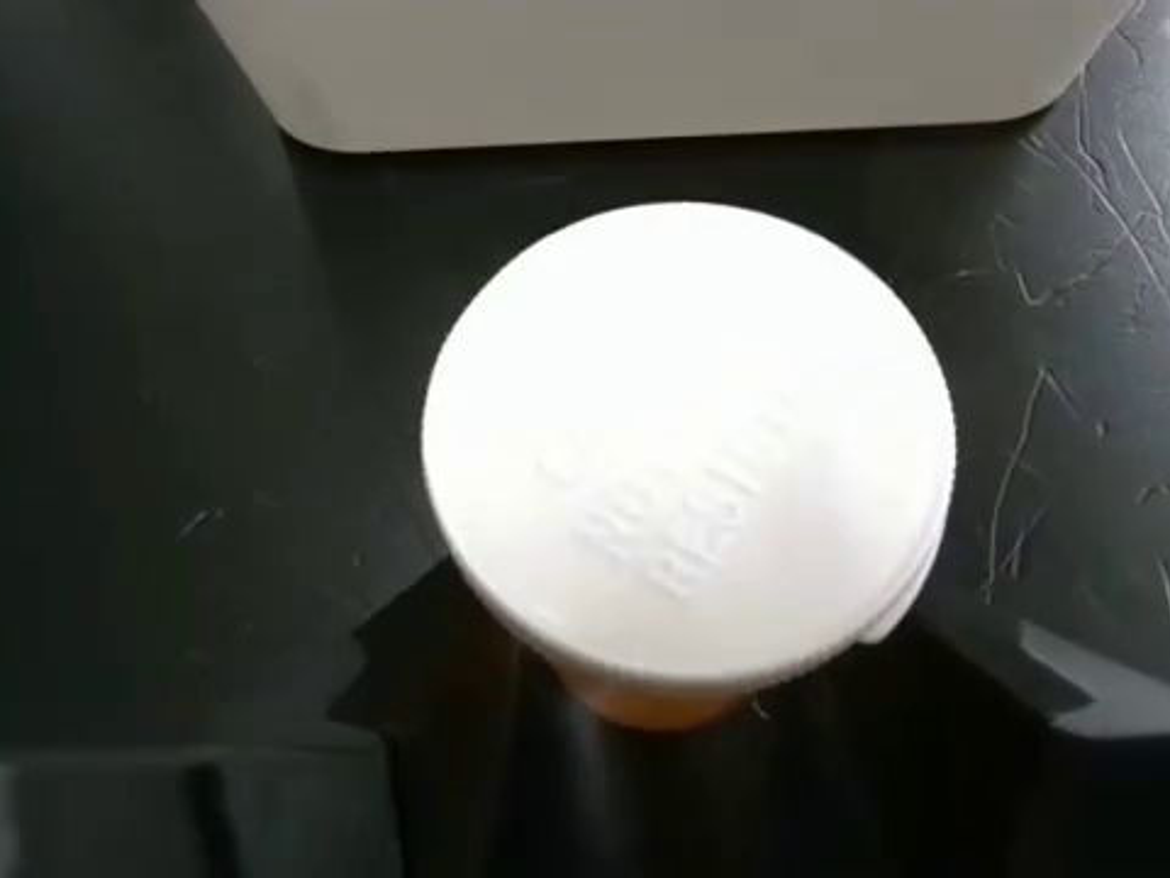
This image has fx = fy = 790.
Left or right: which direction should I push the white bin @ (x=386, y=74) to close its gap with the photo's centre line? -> right
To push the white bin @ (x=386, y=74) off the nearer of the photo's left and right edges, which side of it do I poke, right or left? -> right
